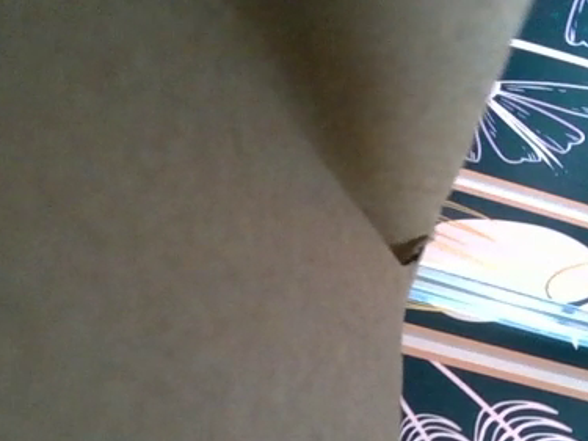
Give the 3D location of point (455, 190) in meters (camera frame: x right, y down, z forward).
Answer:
(0.168, -0.031, 0.636)

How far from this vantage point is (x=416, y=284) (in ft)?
2.73

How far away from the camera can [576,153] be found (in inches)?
20.63

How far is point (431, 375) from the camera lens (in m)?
0.81

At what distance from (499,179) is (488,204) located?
5.4 centimetres

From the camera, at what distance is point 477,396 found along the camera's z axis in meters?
0.80

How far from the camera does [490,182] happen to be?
606mm

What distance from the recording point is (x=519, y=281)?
0.80 meters

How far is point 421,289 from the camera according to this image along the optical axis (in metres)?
0.83

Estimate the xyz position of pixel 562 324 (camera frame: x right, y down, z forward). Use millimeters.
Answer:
(373, 143, 821)

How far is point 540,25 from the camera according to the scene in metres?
0.42

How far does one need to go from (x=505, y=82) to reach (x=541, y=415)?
0.52 metres

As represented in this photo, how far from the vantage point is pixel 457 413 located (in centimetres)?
78.8

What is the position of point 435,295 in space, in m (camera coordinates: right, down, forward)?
(0.194, 0.103, 0.833)
